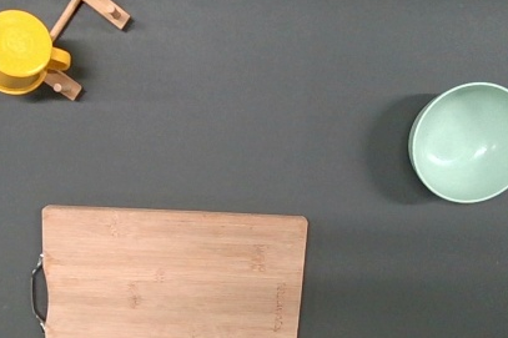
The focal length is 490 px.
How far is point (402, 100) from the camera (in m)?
0.58
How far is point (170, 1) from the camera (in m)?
0.56
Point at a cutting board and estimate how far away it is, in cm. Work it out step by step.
Position in the image: (166, 297)
Endpoints: (48, 292), (298, 303)
Size in pixels = √((298 − 48)² + (303 − 292)²) = 250 px
Actual size ≈ 32.2 cm
Distance = focal length × actual size ÷ size in pixels = 490 × 32.2 ÷ 250 = 63.1 cm
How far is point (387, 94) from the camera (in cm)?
57.5
